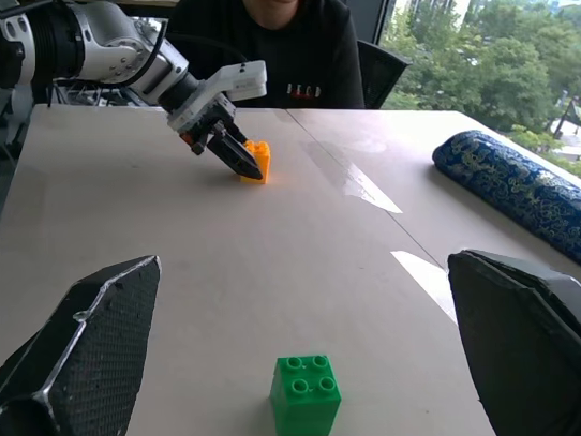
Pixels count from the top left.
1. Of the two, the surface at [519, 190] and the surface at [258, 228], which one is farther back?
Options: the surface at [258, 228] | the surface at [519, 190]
the surface at [519, 190]
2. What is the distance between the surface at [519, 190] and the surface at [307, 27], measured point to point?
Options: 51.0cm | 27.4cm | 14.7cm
51.0cm
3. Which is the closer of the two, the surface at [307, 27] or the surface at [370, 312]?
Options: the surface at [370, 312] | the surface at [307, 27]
the surface at [370, 312]
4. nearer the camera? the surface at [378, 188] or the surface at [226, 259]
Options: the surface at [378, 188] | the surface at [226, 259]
the surface at [226, 259]
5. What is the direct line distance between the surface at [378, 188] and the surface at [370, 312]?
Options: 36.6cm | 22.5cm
22.5cm
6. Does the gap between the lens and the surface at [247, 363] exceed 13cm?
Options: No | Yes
Yes
